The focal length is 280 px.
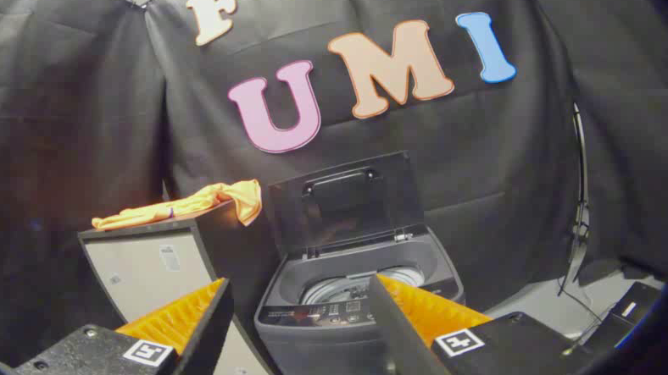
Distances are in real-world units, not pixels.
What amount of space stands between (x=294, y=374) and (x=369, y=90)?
866 millimetres

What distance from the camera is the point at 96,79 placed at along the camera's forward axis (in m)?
0.588

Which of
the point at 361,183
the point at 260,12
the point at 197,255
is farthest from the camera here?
the point at 260,12

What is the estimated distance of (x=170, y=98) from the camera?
0.842 m

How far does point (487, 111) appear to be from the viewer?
29.91 inches

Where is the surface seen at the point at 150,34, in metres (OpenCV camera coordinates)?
(-0.752, -0.733, 0.800)

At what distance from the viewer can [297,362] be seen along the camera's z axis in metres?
0.420

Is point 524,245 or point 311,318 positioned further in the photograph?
point 524,245

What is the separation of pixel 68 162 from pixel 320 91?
2.671 feet

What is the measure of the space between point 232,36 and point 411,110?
690mm

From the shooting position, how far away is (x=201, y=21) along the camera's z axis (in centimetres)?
80.3

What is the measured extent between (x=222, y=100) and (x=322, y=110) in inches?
13.99

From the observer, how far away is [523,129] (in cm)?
75.0

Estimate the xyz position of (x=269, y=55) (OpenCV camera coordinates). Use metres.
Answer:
(-0.202, -0.501, 0.804)

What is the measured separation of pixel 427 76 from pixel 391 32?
204 millimetres

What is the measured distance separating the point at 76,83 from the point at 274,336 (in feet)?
3.150

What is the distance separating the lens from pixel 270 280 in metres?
0.601

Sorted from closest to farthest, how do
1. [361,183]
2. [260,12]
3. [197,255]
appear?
[197,255], [361,183], [260,12]

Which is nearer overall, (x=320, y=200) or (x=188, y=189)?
(x=320, y=200)

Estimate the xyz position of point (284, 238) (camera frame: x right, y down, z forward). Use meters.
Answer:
(-0.124, 0.150, 0.691)

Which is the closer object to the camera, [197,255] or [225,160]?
[197,255]

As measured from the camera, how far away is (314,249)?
26.87 inches

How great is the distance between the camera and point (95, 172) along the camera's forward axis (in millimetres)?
602
